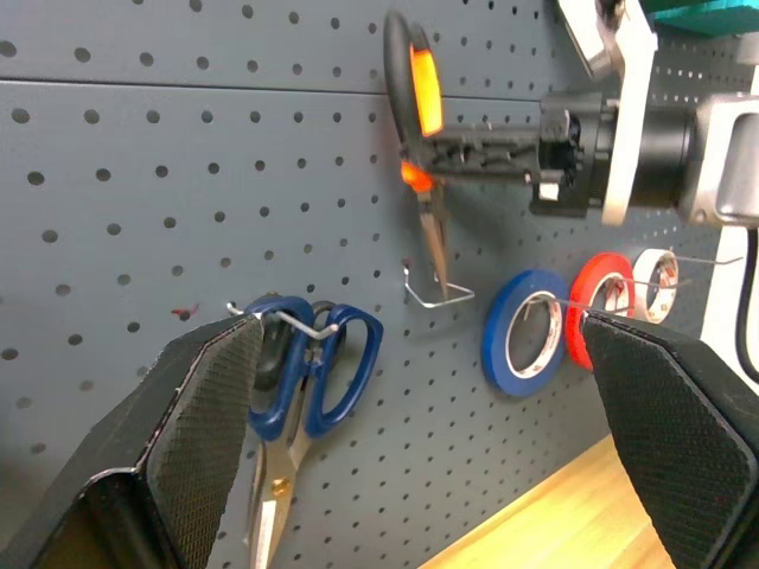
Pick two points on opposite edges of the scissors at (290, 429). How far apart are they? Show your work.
Physical size ~ 13.3 cm
Edges: (250, 505), (356, 308)
Apparent size = sqrt((356 - 250)**2 + (505 - 308)**2) = 224 px
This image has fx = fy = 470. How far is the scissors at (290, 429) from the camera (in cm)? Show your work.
Depth = focal length * physical size / apparent size = 470 * 13.3 / 224 = 27.9 cm
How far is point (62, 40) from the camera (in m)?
0.187
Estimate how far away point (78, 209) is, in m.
0.205
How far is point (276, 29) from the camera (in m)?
0.233
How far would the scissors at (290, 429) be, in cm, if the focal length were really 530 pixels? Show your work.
Depth = focal length * physical size / apparent size = 530 * 13.3 / 224 = 31.5 cm
